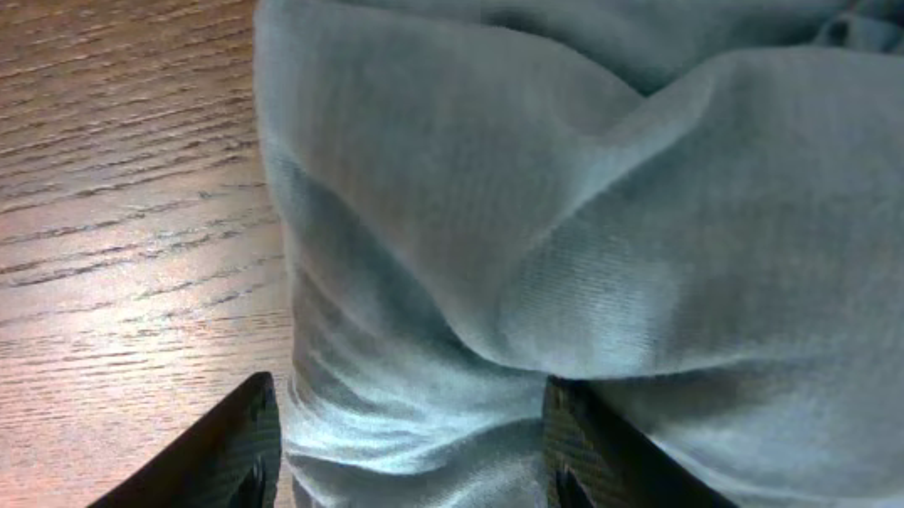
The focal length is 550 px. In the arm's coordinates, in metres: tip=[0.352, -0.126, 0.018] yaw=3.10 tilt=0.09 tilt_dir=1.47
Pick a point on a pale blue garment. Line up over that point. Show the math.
Pale blue garment: at (609, 177)
Where the gripper would land: (409, 391)
Offset right in the image ≈ 0.027 m
Offset up in the image ≈ 0.042 m
Image right, in the arm's axes = (cos(yaw), sin(yaw)) = (cos(3.10), sin(3.10)) = (-0.999, 0.042)
Image up, in the arm's axes = (-sin(yaw), cos(yaw)) = (-0.042, -0.999)
Move = offset right × image right + offset up × image up = 0.027 × (-0.999, 0.042) + 0.042 × (-0.042, -0.999) = (-0.029, -0.041) m
New position = tip + move = (0.352, -0.126) + (-0.029, -0.041) = (0.323, -0.167) m
Length of the move = √((-0.029)² + (-0.041)²) = 0.050 m
Lined up already (within 0.02 m)? 0.050 ≥ 0.02, so no
